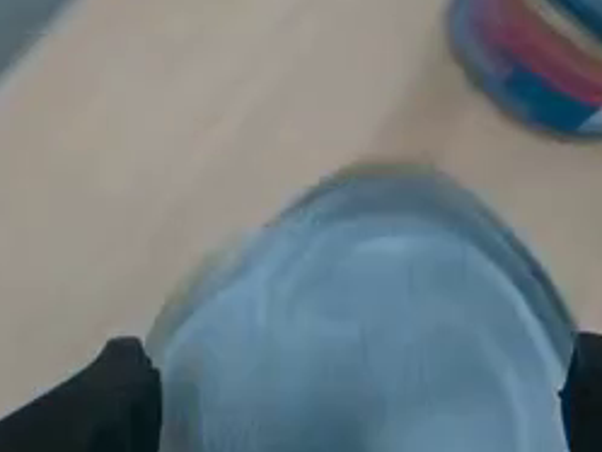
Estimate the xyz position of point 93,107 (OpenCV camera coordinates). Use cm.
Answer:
(-5.7, -3.2, 21.2)

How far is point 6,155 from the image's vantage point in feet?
0.651

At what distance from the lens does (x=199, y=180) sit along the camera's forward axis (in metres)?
0.211

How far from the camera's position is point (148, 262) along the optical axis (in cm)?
19.6

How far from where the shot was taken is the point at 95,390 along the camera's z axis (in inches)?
3.44

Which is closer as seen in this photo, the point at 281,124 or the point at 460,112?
the point at 281,124

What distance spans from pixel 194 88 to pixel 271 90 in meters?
0.023

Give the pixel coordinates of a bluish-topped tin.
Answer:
(368, 416)

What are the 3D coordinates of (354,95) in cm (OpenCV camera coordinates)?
(1.6, -4.0, 24.1)

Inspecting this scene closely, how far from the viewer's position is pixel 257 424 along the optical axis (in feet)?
0.408

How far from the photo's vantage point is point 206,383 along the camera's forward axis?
0.412 feet

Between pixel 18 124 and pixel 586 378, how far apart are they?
159mm

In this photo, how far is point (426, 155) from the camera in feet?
0.781

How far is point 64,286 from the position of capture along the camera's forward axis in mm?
187

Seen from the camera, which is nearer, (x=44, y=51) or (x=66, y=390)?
(x=66, y=390)

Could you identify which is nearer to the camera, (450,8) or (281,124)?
(281,124)

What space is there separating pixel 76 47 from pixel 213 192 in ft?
0.190

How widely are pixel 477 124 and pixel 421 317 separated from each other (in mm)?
130
